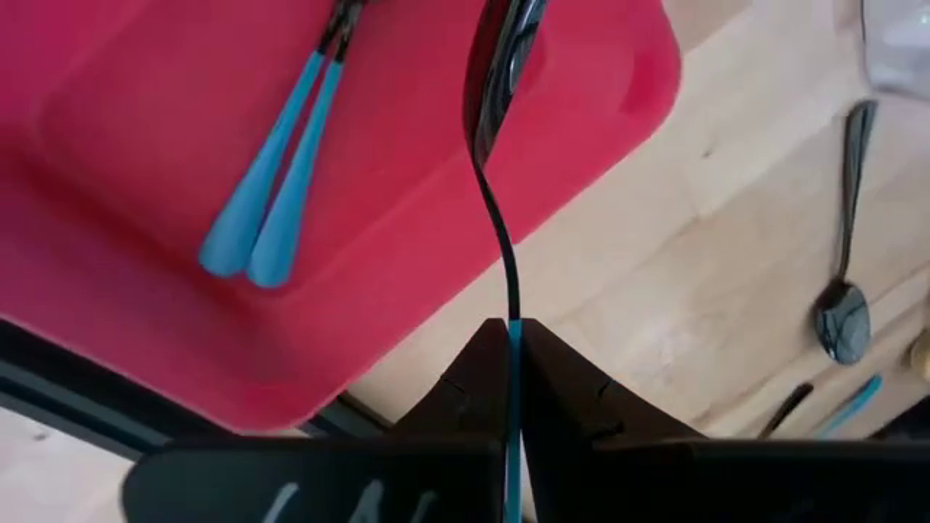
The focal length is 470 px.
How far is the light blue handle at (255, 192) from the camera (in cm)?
18.9
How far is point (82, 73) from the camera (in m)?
0.148
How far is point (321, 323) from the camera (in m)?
0.195
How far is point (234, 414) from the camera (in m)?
0.159
